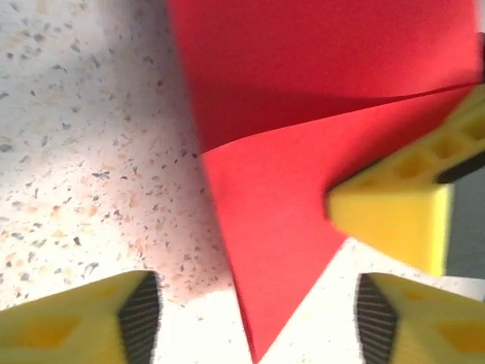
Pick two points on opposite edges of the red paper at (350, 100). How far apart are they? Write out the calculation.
Real span ~ 9.2 cm
Endpoints: (197, 131), (478, 75)
Apparent span = sqrt((478 - 197)**2 + (131 - 75)**2) = 287 px
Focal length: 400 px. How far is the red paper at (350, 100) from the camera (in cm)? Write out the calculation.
Depth = focal length * real span / apparent span = 400 * 9.2 / 287 = 12.8 cm
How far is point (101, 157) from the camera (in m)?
0.156
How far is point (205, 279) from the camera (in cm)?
18.5
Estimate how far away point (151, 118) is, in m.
0.169
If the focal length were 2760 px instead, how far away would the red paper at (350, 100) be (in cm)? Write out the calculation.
Depth = focal length * real span / apparent span = 2760 * 9.2 / 287 = 88.5 cm
